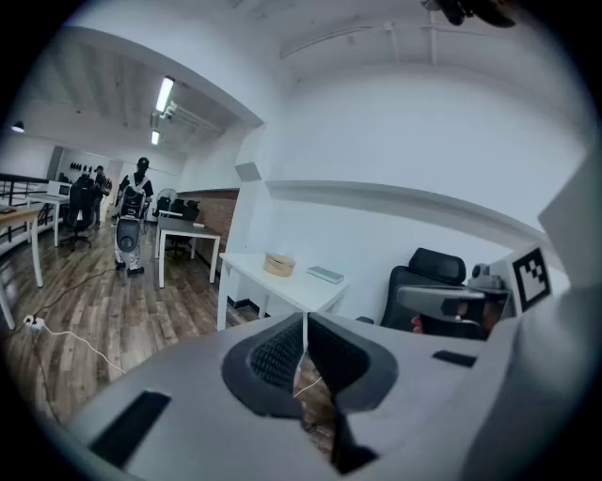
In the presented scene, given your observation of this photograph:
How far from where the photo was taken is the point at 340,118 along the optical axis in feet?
3.351

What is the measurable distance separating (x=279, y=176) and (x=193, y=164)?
415.9cm

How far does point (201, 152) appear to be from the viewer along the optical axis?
10.305 ft

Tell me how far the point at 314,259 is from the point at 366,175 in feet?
2.570

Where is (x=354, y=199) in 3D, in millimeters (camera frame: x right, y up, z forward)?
(414, 322, 1072)

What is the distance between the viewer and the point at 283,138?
4.425 ft

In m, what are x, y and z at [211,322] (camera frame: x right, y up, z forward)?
(-0.879, -0.803, 1.119)

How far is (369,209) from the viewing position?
100.7cm

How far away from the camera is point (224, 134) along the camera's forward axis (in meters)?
2.441

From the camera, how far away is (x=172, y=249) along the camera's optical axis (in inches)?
89.03

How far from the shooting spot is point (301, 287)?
0.743 meters

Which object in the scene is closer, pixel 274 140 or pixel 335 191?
pixel 335 191

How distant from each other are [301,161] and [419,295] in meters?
1.320

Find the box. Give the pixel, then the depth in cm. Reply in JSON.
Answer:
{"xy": [279, 265], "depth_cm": 81.8}

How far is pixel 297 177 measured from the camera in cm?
118.6

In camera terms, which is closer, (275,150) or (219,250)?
(275,150)

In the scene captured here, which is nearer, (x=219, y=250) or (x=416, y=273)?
(x=416, y=273)

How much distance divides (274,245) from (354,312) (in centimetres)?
98.7
